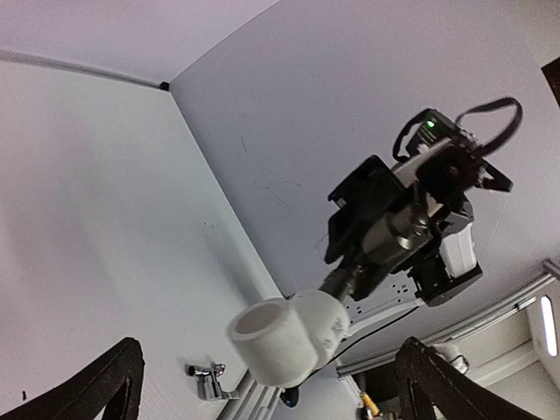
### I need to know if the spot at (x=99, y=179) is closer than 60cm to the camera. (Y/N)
Y.

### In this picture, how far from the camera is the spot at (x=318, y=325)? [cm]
13.8cm.

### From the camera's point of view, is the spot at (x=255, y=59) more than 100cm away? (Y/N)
N.

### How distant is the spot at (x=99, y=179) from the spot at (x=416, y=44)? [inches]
30.6in.

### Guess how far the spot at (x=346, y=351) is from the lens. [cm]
81.5cm.

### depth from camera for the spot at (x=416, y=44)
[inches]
24.7in.

